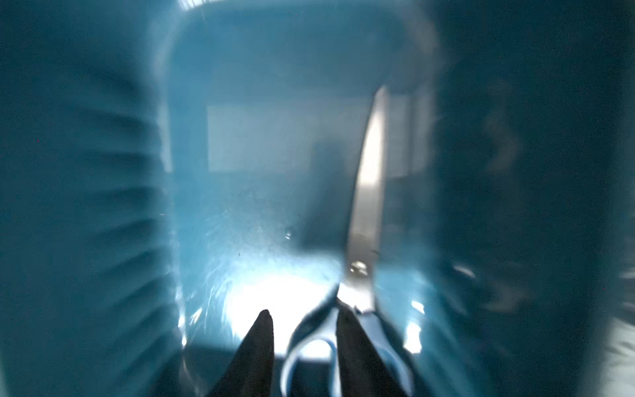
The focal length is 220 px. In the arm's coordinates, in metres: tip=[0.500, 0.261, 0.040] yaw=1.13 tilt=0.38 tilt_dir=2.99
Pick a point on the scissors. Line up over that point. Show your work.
Scissors: at (356, 291)
Going straight down, the gripper lands at: (314, 292)
Gap right in the image ≈ 0.022 m
Gap up in the image ≈ 0.001 m
Image right, in the arm's axes = (cos(yaw), sin(yaw)) = (cos(1.13), sin(1.13)) = (0.427, 0.904)
Image up, in the arm's axes = (-sin(yaw), cos(yaw)) = (-0.904, 0.427)
Move = gap right × image right + gap up × image up = 0.022 × (0.427, 0.904) + 0.001 × (-0.904, 0.427) = (0.008, 0.020) m
Goal = tip + move = (0.500, 0.261) + (0.008, 0.020) = (0.508, 0.281) m
Distance to move = √(0.008² + 0.020²) = 0.022 m
Already lined up (within 0.02 m)? 0.022 ≥ 0.02, so no
